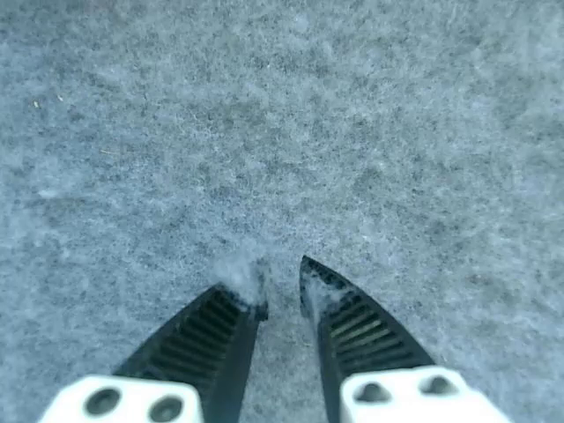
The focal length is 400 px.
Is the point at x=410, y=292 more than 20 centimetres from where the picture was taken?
No.

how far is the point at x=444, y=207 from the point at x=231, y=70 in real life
8.5 centimetres.

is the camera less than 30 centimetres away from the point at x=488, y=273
Yes.

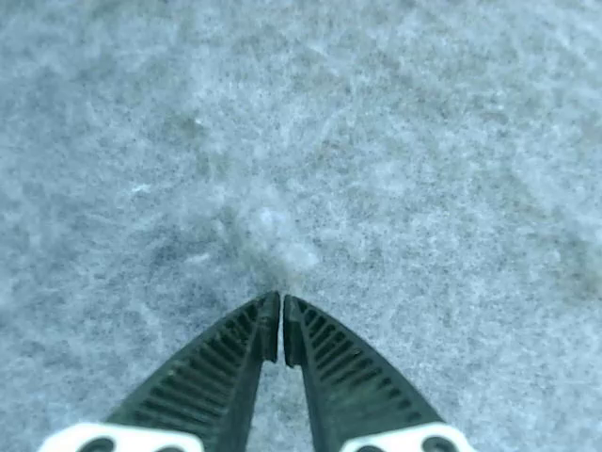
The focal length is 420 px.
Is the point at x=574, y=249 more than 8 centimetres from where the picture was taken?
Yes.

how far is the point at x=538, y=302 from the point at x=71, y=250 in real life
14.9 centimetres.

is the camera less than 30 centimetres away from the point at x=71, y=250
Yes.

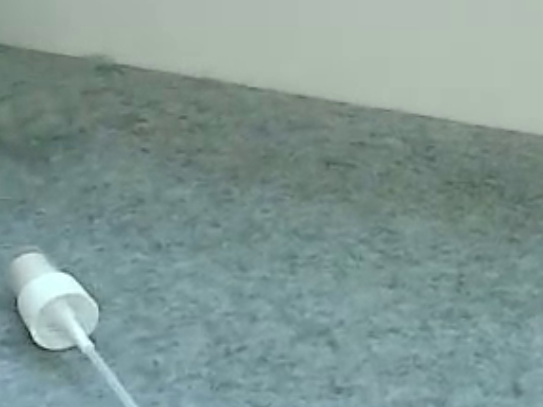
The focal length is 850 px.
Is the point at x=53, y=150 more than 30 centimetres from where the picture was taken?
Yes.

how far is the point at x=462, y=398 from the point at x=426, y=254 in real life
8.3 centimetres.

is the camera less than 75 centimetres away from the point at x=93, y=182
Yes.

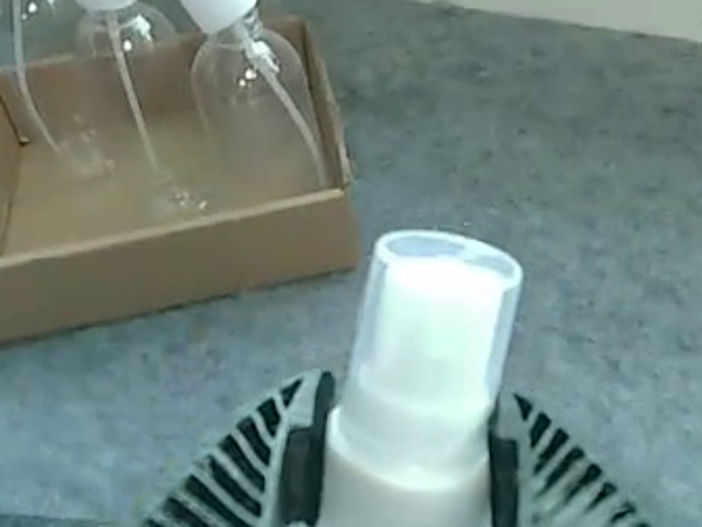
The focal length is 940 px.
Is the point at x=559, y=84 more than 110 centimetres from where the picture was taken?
No.

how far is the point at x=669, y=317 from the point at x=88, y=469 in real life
21.2 centimetres.

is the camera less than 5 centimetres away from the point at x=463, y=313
No.

